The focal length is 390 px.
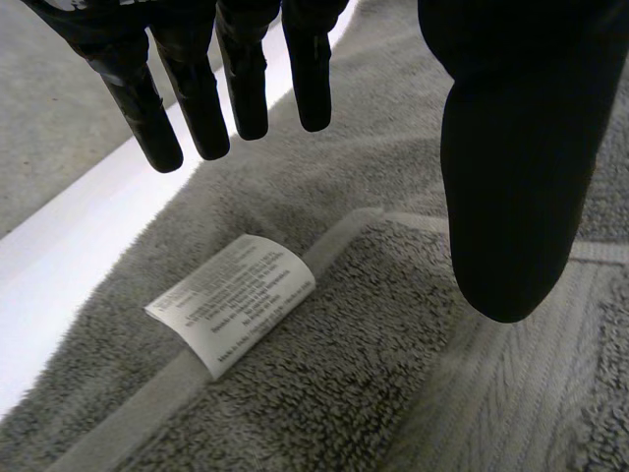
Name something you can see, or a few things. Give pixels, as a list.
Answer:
- label [231, 300]

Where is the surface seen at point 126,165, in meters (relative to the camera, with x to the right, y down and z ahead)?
(-0.228, -0.089, 0.462)

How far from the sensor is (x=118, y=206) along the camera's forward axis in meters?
0.382

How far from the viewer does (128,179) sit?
42.5 cm

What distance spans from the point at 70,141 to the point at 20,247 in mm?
154

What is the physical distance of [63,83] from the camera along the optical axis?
18.68 inches

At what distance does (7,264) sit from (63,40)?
275 mm

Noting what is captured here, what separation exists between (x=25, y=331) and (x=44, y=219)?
207 mm

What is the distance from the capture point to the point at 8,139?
452 millimetres

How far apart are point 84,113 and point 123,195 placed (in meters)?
0.183

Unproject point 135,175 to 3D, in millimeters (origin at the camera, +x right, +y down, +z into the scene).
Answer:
(-199, -70, 423)

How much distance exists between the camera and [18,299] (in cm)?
33.7

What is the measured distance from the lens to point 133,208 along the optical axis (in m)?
0.363

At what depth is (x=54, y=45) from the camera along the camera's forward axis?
1.513 feet

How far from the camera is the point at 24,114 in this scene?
0.456 meters
